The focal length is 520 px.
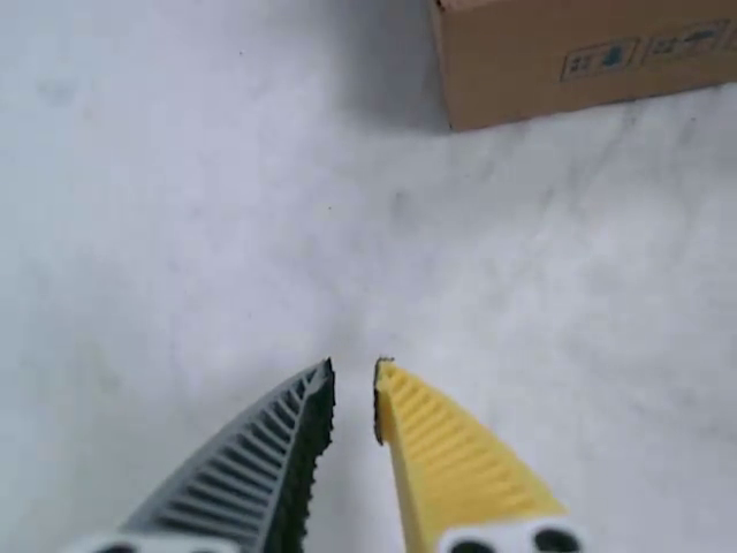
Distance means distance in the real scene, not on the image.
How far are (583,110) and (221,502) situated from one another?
0.582 ft

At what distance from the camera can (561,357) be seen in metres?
0.170

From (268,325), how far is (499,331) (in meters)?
0.084

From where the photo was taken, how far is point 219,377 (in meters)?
0.195

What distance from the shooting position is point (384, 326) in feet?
0.606

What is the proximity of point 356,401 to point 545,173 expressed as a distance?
0.106 metres

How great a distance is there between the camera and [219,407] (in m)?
0.191

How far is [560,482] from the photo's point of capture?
0.160m

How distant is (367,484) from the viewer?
0.169 m

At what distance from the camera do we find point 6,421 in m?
0.211

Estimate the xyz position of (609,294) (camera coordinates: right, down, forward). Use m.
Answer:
(0.079, 0.005, 0.173)

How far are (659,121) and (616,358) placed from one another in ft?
0.286

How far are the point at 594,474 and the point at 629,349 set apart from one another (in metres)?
0.040

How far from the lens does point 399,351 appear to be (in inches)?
7.14

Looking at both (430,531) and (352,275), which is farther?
(352,275)

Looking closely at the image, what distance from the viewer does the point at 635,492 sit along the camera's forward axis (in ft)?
0.499

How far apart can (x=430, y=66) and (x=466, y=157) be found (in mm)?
43

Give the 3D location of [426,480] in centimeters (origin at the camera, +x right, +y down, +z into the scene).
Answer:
(1.0, 3.8, 9.7)

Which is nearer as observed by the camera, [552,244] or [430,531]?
[430,531]

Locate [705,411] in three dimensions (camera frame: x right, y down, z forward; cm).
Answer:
(10.1, 4.0, 15.8)

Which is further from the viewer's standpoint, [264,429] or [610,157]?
[610,157]
